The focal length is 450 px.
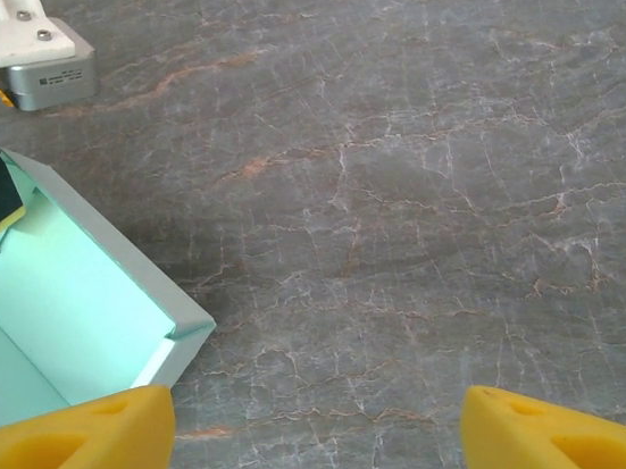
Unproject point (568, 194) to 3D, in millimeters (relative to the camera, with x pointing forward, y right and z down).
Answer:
(266, 155, -24)

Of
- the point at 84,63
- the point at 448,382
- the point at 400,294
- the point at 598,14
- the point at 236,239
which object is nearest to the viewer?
the point at 84,63

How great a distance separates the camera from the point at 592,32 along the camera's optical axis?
30.7cm

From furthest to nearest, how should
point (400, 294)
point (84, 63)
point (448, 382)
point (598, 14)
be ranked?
point (598, 14)
point (400, 294)
point (448, 382)
point (84, 63)

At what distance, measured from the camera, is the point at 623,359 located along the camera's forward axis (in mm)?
228

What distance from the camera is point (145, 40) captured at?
1.221 ft

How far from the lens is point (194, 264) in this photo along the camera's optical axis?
287mm

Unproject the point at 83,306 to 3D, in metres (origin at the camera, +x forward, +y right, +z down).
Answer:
(0.246, -0.127, 0.040)

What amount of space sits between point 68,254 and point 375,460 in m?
0.201

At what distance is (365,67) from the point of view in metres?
0.326

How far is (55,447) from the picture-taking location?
7.2 centimetres

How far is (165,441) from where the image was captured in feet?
0.296

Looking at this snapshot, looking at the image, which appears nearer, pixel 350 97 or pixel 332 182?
pixel 332 182

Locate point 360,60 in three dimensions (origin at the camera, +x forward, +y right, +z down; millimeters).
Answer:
(329, 35, -129)

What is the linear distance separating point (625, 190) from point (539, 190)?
49 mm

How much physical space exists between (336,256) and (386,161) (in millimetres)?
73

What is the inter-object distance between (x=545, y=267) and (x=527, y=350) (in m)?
0.049

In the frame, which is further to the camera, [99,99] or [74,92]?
[99,99]

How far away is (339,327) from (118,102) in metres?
0.249

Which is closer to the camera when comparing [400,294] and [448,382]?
[448,382]

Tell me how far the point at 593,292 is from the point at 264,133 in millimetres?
229

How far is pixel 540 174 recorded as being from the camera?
0.898 feet

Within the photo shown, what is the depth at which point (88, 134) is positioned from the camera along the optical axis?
343 mm
